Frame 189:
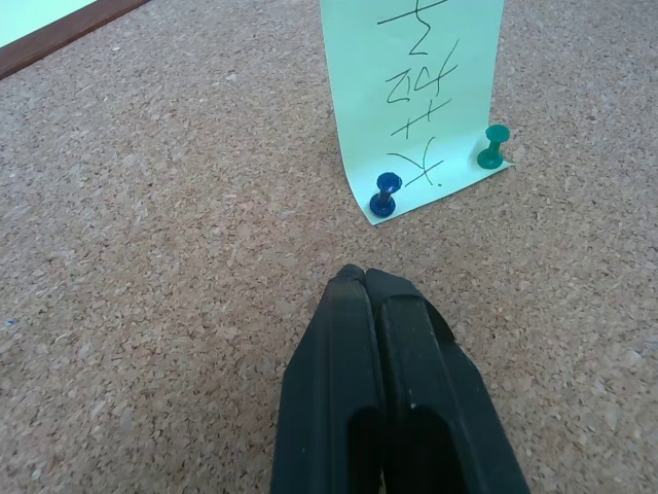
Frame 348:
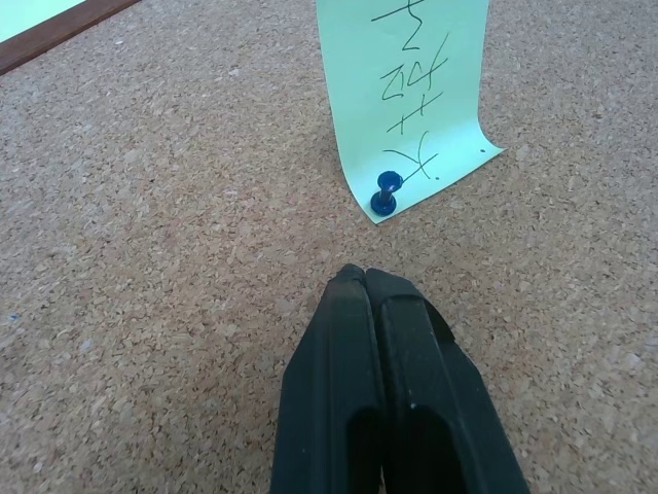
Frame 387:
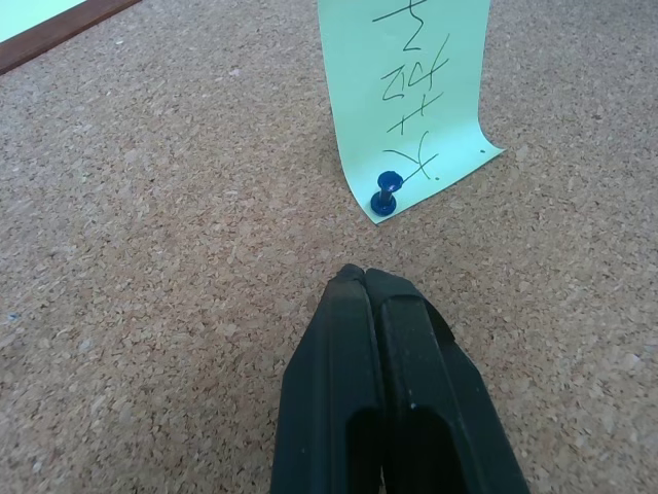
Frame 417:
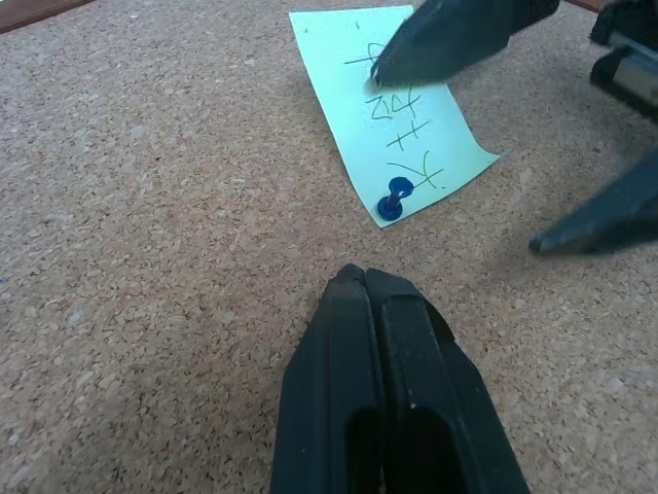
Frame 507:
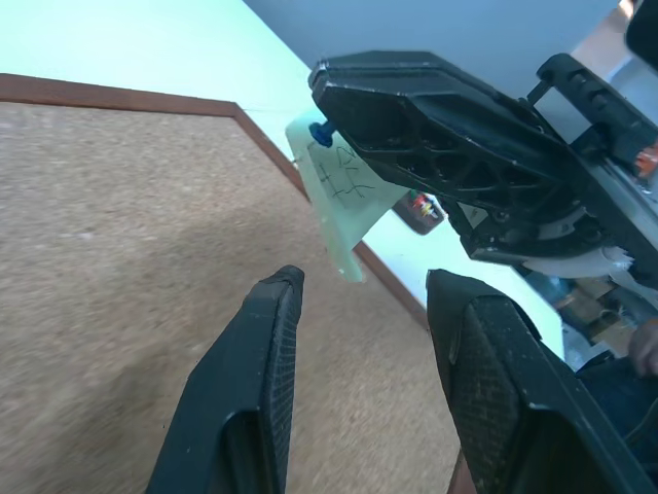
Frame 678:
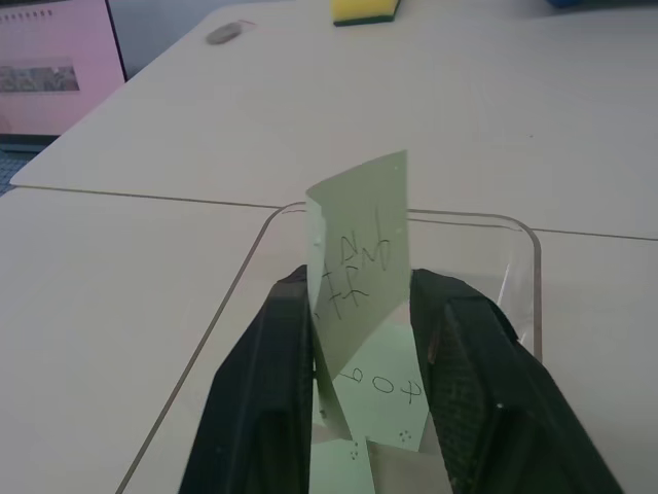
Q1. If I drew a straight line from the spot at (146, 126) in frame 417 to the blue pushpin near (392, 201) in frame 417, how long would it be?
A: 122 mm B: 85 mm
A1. B

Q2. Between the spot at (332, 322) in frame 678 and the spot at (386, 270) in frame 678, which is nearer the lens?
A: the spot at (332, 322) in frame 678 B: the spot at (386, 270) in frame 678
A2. A

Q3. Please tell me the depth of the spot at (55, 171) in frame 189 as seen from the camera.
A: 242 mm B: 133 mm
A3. B

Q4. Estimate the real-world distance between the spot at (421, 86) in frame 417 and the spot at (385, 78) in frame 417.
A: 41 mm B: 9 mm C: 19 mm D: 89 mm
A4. C

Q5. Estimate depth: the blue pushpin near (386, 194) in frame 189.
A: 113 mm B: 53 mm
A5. A

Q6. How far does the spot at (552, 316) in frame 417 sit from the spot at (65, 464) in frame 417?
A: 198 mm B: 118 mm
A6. B

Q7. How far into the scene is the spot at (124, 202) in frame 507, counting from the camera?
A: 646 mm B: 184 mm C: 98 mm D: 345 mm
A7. B

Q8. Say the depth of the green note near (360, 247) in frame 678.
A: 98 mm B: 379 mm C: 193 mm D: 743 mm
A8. A

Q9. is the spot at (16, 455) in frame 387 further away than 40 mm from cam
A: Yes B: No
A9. A

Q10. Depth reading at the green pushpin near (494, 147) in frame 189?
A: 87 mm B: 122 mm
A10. B

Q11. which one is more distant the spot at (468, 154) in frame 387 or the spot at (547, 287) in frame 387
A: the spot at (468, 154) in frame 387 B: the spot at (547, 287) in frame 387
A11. A

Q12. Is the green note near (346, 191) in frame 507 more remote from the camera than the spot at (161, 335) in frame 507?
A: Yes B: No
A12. B

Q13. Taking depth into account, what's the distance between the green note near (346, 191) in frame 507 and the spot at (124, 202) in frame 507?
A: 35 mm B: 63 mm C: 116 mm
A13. C

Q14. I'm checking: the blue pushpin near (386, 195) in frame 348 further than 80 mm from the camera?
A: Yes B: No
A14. A

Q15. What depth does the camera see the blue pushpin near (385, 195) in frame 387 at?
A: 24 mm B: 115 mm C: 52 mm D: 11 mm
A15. B

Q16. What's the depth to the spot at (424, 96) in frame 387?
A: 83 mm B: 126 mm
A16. B

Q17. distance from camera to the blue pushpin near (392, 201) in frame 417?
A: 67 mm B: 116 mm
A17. B

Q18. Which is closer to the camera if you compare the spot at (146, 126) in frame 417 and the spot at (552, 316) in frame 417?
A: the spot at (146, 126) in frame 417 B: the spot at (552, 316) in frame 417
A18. B

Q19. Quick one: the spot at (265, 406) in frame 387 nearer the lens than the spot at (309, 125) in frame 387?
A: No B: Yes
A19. B

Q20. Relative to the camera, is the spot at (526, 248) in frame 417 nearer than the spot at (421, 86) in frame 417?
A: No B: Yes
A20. B

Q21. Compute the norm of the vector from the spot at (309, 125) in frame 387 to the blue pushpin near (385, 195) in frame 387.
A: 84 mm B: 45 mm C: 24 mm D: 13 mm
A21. B

